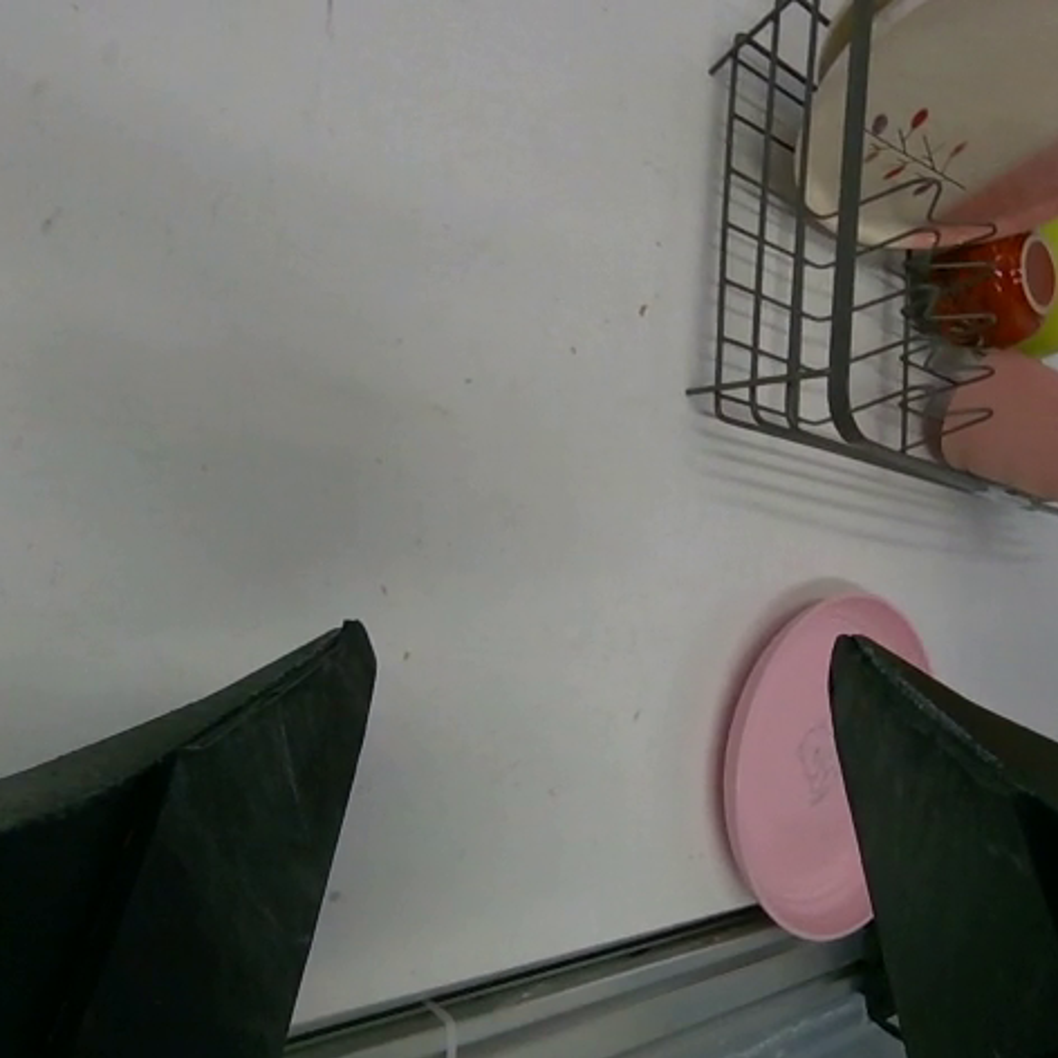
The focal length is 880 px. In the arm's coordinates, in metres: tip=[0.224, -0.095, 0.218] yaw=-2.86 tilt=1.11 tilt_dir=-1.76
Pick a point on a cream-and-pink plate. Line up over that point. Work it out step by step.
Cream-and-pink plate: at (1012, 110)
Where the gripper would land: (214, 607)
Offset right in the image: about 0.343 m
Offset up in the image: about 0.256 m
Image right, in the arm's axes = (cos(yaw), sin(yaw)) = (cos(-2.86), sin(-2.86)) = (-0.961, -0.278)
Image up, in the arm's axes = (-sin(yaw), cos(yaw)) = (0.278, -0.961)
Move = offset right * image right + offset up * image up = 0.343 * (-0.961, -0.278) + 0.256 * (0.278, -0.961) = (-0.258, -0.341) m
Target = tip + move = (0.224, -0.095) + (-0.258, -0.341) = (-0.034, -0.436) m
Length of the move = sqrt((-0.258)^2 + (-0.341)^2) = 0.428 m
Lined up before the move (within 0.02 m)? 0.428 >= 0.02, so no
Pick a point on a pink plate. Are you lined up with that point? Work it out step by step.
Pink plate: at (787, 817)
Where the gripper would land: (214, 607)
Offset right in the image: about 0.314 m
Offset up in the image: about -0.124 m
Image right, in the arm's axes = (cos(yaw), sin(yaw)) = (cos(-2.86), sin(-2.86)) = (-0.961, -0.278)
Image up, in the arm's axes = (-sin(yaw), cos(yaw)) = (0.278, -0.961)
Move = offset right * image right + offset up * image up = 0.314 * (-0.961, -0.278) + (-0.124) * (0.278, -0.961) = (-0.336, 0.032) m
Target = tip + move = (0.224, -0.095) + (-0.336, 0.032) = (-0.112, -0.063) m
Length of the move = sqrt((-0.336)^2 + 0.032^2) = 0.338 m
Lined up (within 0.02 m)? 0.338 >= 0.02, so no
